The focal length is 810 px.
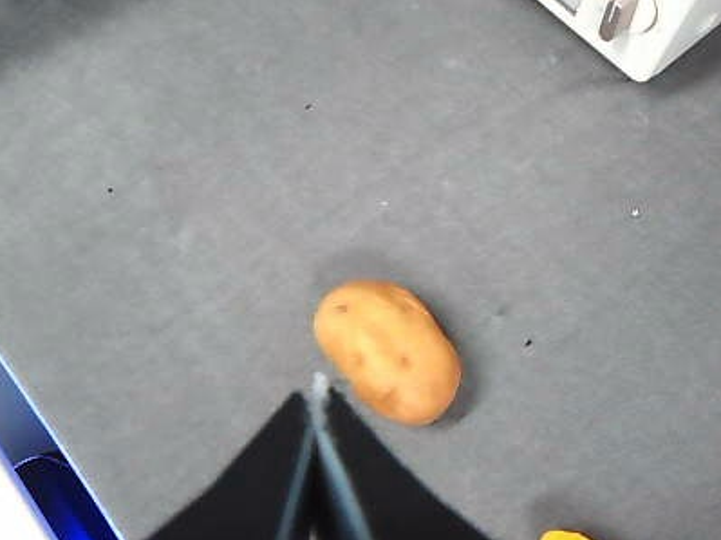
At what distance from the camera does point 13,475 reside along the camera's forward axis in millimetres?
458

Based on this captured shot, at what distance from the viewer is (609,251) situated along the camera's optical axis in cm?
52.2

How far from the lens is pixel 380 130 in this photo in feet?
1.795

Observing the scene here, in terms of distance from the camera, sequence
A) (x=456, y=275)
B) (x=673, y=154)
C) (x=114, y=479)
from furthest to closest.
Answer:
(x=673, y=154) → (x=456, y=275) → (x=114, y=479)

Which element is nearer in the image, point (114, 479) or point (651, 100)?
point (114, 479)

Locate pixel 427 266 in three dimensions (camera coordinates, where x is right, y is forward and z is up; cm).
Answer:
(4.2, 51.4, 0.2)

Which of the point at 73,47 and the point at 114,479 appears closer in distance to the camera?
the point at 114,479

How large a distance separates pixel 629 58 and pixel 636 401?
0.215m

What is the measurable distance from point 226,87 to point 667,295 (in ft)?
1.038

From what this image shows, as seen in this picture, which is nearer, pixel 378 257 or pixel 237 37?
pixel 378 257

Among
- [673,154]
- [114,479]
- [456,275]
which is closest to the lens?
[114,479]

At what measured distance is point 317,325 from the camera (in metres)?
0.466

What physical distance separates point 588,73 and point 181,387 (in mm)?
346

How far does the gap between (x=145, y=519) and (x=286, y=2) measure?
362mm

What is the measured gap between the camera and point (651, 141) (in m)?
0.553

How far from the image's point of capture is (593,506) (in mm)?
467

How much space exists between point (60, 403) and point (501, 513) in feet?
0.853

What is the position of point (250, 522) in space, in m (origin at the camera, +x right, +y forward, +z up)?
(-0.012, 0.088, -0.027)

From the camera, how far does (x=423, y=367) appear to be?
17.22 inches

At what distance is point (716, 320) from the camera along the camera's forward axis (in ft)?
1.671

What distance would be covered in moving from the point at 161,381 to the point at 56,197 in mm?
143

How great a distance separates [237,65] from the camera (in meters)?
0.561

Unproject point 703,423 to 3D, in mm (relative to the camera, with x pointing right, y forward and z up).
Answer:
(198, 486, -89)
